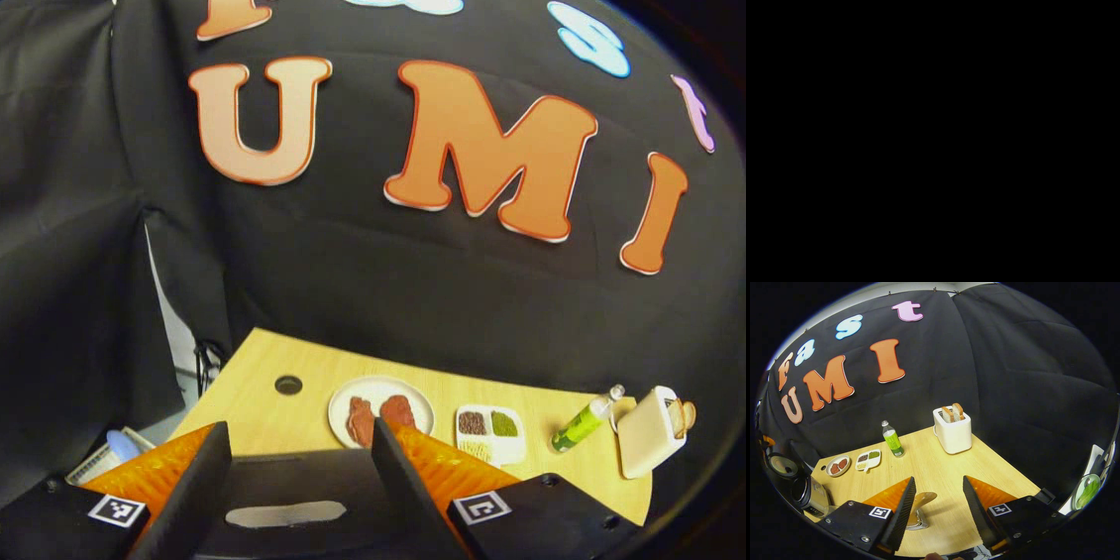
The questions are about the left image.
Of the spot at pixel (553,264) and the spot at pixel (511,158), which sits deeper in the scene?
The spot at pixel (553,264).
Judge whether the table @ (264,417) lies more than 40 centimetres away from the camera.
Yes.
depth of the spot at pixel (520,207)
Answer in centimeters.
52.0 centimetres.
Tell me whether the spot at pixel (369,203) is closer to the camera than the spot at pixel (140,390).
Yes.
At what distance from the camera does the spot at pixel (318,265) appear, in centimeters?
68.6 centimetres.
The table @ (264,417) is how far from the spot at pixel (511,158), in centimeters?
67.2 centimetres.
Work out how far the spot at pixel (478,229) is from the camera's viewpoint. Answer in centimeters.
56.5 centimetres.
